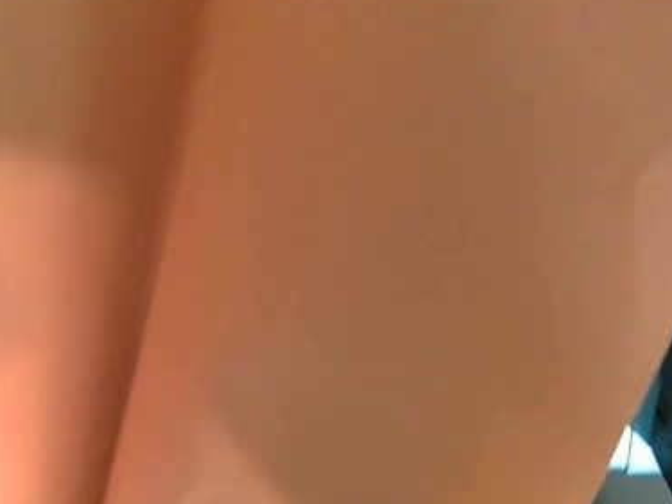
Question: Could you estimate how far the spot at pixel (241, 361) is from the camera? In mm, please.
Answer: It's about 95 millimetres away.

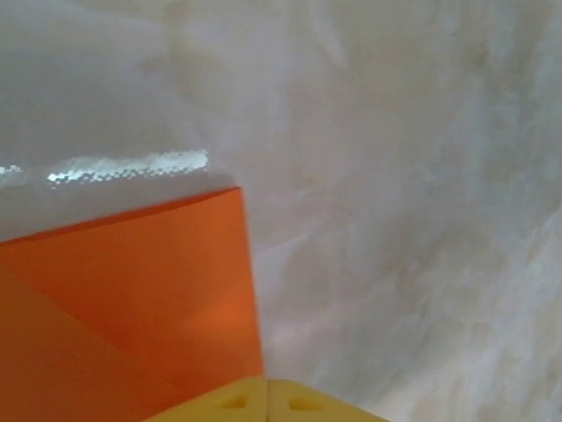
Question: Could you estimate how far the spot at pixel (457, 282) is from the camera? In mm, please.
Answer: It's about 204 millimetres away.

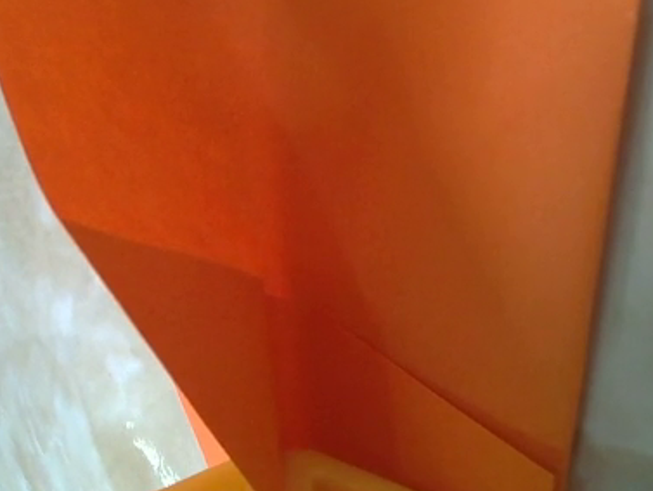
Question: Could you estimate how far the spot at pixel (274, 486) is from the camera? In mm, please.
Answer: It's about 77 millimetres away.

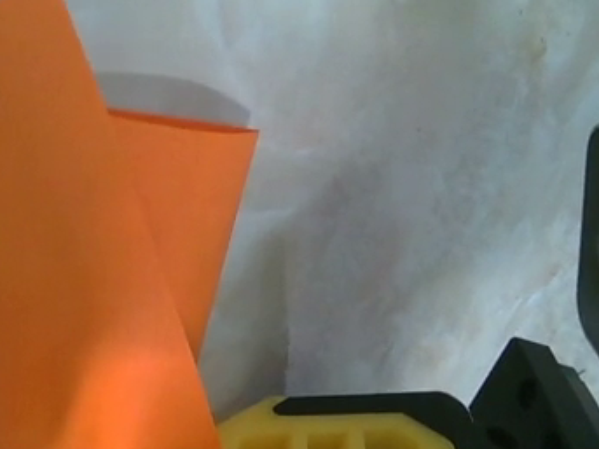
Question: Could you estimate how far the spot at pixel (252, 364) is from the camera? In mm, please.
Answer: It's about 149 millimetres away.

